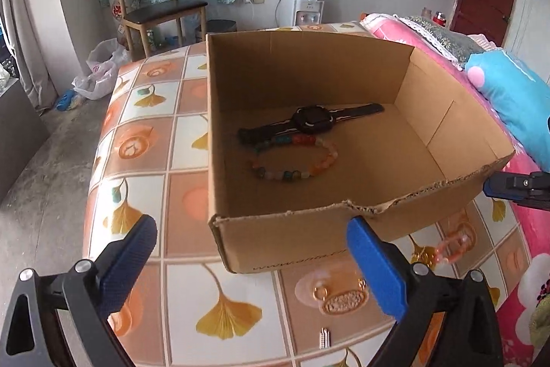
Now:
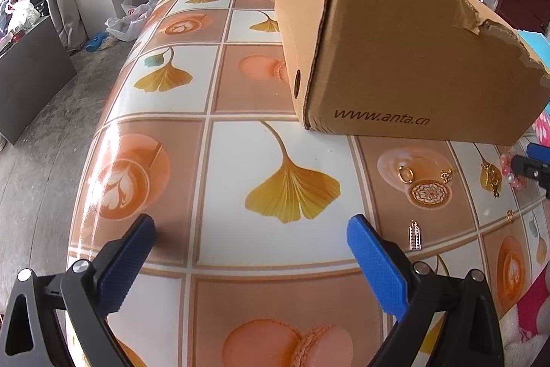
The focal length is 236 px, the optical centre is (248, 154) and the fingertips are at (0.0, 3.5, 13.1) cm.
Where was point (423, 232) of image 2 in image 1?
[333, 334]
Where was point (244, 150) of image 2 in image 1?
[191, 289]
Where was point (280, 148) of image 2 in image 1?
[217, 287]
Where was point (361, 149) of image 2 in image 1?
[282, 280]
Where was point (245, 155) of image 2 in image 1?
[192, 294]
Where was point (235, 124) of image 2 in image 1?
[183, 267]
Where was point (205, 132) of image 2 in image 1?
[161, 275]
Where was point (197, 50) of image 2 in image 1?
[147, 183]
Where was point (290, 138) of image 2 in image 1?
[225, 277]
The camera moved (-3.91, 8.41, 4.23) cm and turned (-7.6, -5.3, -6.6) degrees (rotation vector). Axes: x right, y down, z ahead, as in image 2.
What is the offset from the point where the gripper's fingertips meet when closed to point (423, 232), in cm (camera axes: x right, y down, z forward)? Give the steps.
Same point in image 1: (333, 334)
Lens distortion: too large to triangulate
Depth by eye ≈ 10.6 cm
Right of the camera ≈ 10.3 cm
Down from the camera ≈ 4.6 cm
From the fingertips = (right, down, depth) - fingertips = (10.3, 4.6, 10.6) - (0.0, 3.5, 13.1) = (10.3, 1.1, -2.5) cm
Is that point where the fingertips would close? no
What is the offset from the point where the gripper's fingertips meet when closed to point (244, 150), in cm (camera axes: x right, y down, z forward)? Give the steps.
Same point in image 1: (191, 289)
Lens distortion: too large to triangulate
Depth by eye ≈ 13.8 cm
Right of the camera = (x - centre x) * depth / focal length = (244 - 248) * 13.8 / 236 = -0.2 cm
Down from the camera = (y - centre y) * depth / focal length = (150 - 154) * 13.8 / 236 = -0.2 cm
From the fingertips = (right, down, depth) - fingertips = (-0.2, -0.2, 13.8) - (0.0, 3.5, 13.1) = (-0.2, -3.7, 0.7) cm
Is that point where the fingertips would close? no
